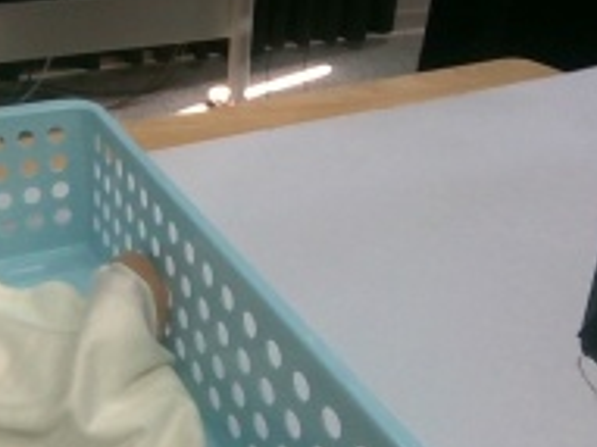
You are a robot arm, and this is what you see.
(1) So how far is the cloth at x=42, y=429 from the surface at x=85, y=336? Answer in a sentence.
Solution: The distance of the cloth at x=42, y=429 from the surface at x=85, y=336 is about 0.035 metres.
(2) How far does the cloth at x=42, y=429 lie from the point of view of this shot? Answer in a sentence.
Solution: The depth at the cloth at x=42, y=429 is 0.225 metres.
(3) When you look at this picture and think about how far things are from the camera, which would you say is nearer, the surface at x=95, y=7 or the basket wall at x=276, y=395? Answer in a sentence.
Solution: Measured from the camera, the closer of the surface at x=95, y=7 and the basket wall at x=276, y=395 is the basket wall at x=276, y=395.
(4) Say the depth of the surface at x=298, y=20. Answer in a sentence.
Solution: The surface at x=298, y=20 sits 2.624 metres from the camera.
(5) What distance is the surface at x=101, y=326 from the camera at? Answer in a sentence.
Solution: From where the picture was taken, the surface at x=101, y=326 is about 0.242 metres away.
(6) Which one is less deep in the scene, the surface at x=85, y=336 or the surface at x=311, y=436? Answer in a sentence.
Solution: Looking at the surface at x=85, y=336 and the surface at x=311, y=436, what sits nearer the lens is the surface at x=311, y=436.
